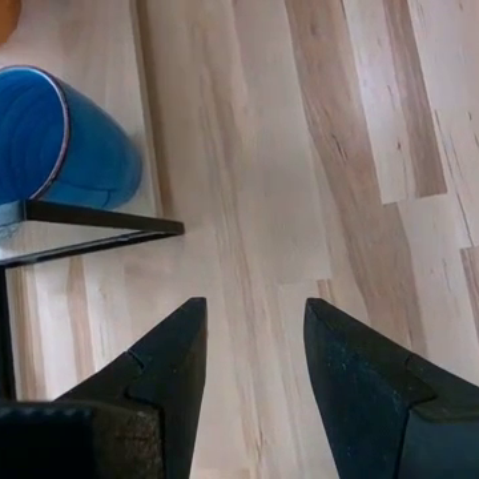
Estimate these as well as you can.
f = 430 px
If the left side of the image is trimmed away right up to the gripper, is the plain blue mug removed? yes
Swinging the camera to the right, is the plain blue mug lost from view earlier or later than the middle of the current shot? earlier
